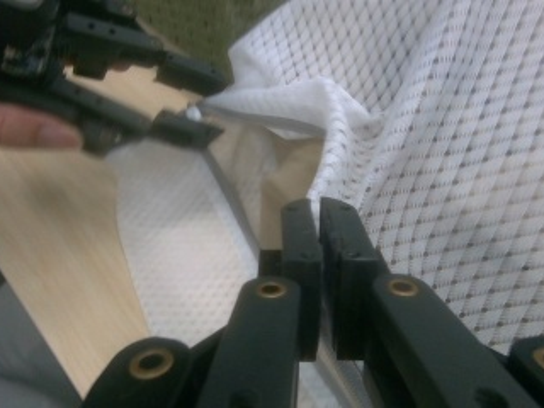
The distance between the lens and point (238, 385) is 1.9 inches.
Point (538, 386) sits 2.0 inches from the camera.
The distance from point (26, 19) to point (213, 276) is 6.5 inches.
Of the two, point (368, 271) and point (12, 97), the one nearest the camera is point (368, 271).
